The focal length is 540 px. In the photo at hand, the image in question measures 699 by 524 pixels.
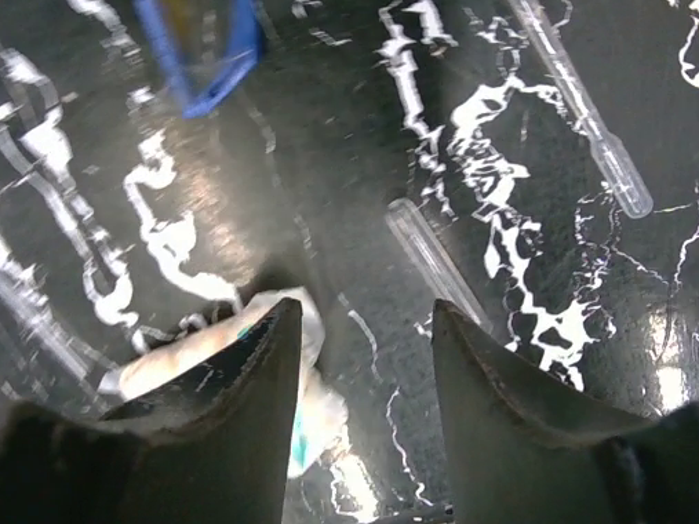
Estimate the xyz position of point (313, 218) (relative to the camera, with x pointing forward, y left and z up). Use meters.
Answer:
(0.233, 0.015, 0.019)

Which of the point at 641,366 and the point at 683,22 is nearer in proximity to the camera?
the point at 683,22

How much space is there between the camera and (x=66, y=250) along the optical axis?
242 millimetres

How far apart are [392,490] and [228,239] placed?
172 millimetres

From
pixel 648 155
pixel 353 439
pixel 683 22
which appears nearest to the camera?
pixel 683 22

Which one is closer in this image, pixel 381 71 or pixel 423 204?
pixel 381 71

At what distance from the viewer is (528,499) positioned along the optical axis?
61mm

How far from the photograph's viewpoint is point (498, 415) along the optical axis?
7.5 centimetres

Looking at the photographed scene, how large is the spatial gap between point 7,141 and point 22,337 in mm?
96

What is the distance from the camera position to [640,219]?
9.04 inches

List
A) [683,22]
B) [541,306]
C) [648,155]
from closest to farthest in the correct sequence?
[683,22]
[648,155]
[541,306]

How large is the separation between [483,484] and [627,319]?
7.95 inches

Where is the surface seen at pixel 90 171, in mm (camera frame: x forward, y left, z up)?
(225, 107, 37)

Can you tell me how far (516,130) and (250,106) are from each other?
0.350 ft

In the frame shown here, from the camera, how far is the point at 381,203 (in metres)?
0.23

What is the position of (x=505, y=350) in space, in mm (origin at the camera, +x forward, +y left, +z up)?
(104, -30, -17)

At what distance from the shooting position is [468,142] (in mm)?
217

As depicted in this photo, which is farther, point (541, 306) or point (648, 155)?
point (541, 306)

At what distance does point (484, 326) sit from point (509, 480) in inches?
7.53

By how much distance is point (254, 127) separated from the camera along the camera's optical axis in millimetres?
216

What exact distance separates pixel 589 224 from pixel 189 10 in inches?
7.23

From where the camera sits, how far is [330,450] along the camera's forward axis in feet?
0.96

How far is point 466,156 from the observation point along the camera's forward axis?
219mm
